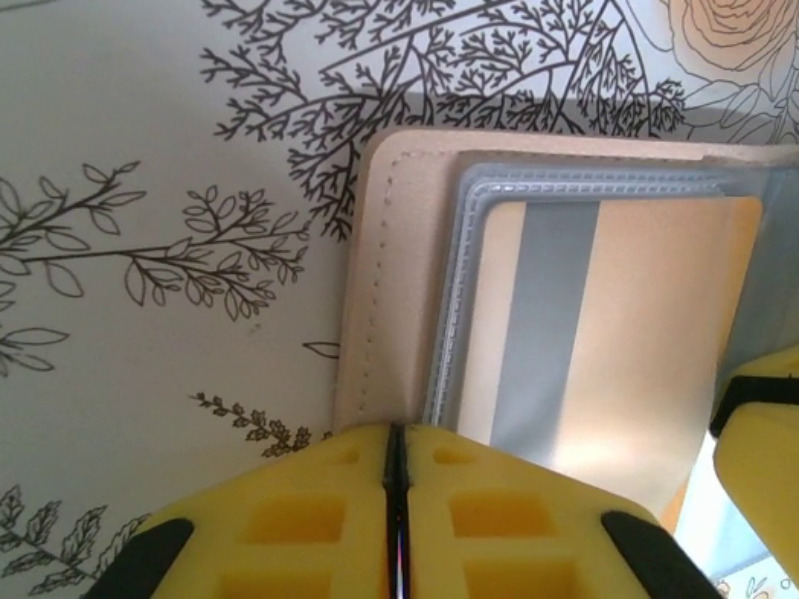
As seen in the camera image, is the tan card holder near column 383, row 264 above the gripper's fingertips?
Yes.

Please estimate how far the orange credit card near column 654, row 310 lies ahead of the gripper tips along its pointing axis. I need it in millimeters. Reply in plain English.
Moving straight along its axis, the tool tip reaches the level of the orange credit card near column 654, row 310 after 16 millimeters.

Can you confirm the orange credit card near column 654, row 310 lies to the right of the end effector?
Yes

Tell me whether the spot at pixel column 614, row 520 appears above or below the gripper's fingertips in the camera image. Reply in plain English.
The spot at pixel column 614, row 520 appears below the gripper's fingertips in the camera image.

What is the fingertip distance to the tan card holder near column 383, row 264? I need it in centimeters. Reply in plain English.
The straight-line distance between the gripper tips and the tan card holder near column 383, row 264 is 3.2 centimeters.

